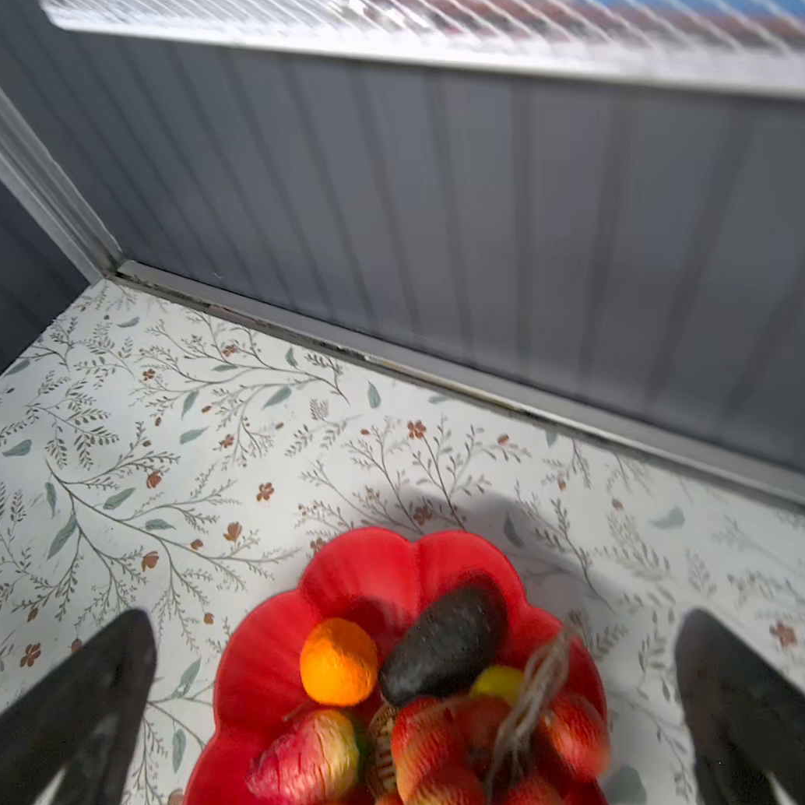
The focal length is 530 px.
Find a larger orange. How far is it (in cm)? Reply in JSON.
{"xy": [339, 655], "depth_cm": 33.4}
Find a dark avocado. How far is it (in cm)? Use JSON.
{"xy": [448, 649], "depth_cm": 33.1}
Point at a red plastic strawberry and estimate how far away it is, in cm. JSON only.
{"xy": [536, 789], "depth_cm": 24.3}
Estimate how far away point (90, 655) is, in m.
0.077
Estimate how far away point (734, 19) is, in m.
0.132
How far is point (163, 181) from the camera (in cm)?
55.4
